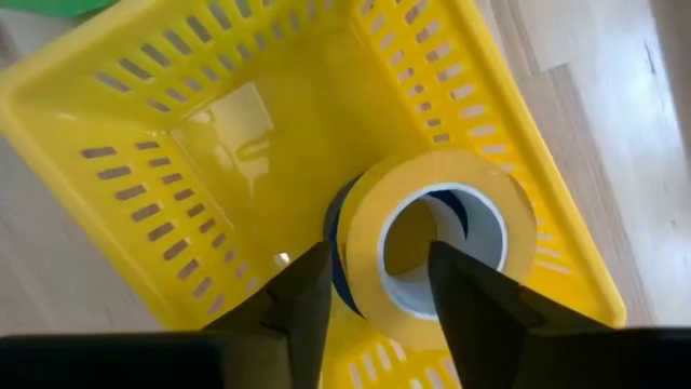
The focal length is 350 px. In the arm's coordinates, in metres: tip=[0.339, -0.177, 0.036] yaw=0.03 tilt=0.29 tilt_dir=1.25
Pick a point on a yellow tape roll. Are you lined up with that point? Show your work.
Yellow tape roll: pixel (365, 251)
Going straight down, the gripper lands at: (387, 253)
Error right in the image ≈ -0.009 m
Error up in the image ≈ 0.003 m
Image right, in the arm's axes = (cos(yaw), sin(yaw)) = (cos(0.03), sin(0.03)) = (1.000, 0.030)
Image up, in the arm's axes = (-sin(yaw), cos(yaw)) = (-0.030, 1.000)
Move = error right × image right + error up × image up = -0.009 × (1.000, 0.030) + 0.003 × (-0.030, 1.000) = (-0.009, 0.003) m
New position = tip + move = (0.339, -0.177) + (-0.009, 0.003) = (0.330, -0.174) m
Length of the move = √((-0.009)² + 0.003²) = 0.009 m
Lined up (within 0.02 m)? 0.009 < 0.02, so yes
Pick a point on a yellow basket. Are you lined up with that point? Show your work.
Yellow basket: pixel (163, 162)
Going straight down, the gripper lands at: (387, 253)
Error right in the image ≈ -0.077 m
Error up in the image ≈ 0.028 m
Image right, in the arm's axes = (cos(yaw), sin(yaw)) = (cos(0.03), sin(0.03)) = (1.000, 0.030)
Image up, in the arm's axes = (-sin(yaw), cos(yaw)) = (-0.030, 1.000)
Move = error right × image right + error up × image up = -0.077 × (1.000, 0.030) + 0.028 × (-0.030, 1.000) = (-0.078, 0.026) m
New position = tip + move = (0.339, -0.177) + (-0.078, 0.026) = (0.261, -0.151) m
Length of the move = √((-0.078)² + 0.026²) = 0.082 m
Lined up (within 0.02 m)? 0.082 ≥ 0.02, so no
